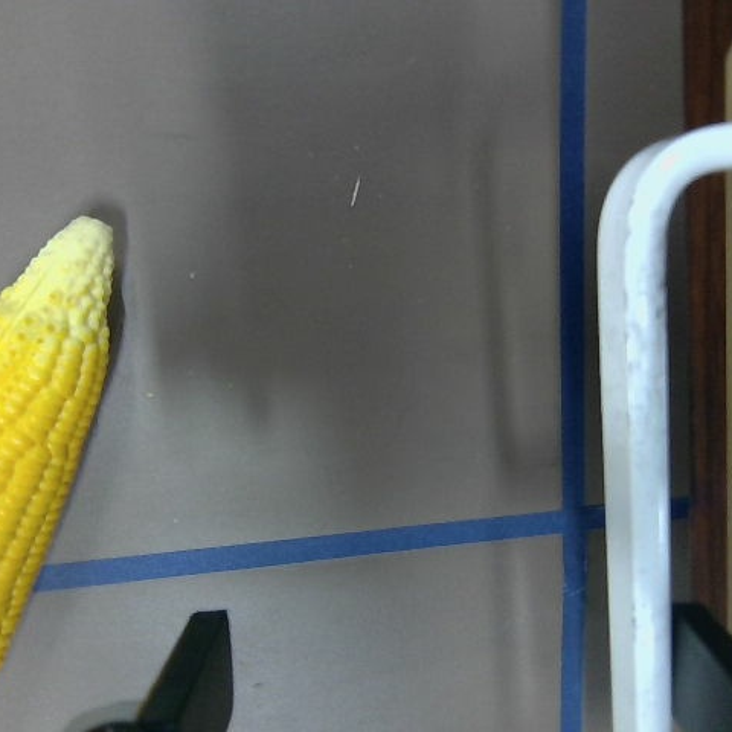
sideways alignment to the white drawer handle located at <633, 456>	Right: 0.03 m.
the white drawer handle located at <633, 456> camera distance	0.13 m.
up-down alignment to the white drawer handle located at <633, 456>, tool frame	Up: 0.04 m.
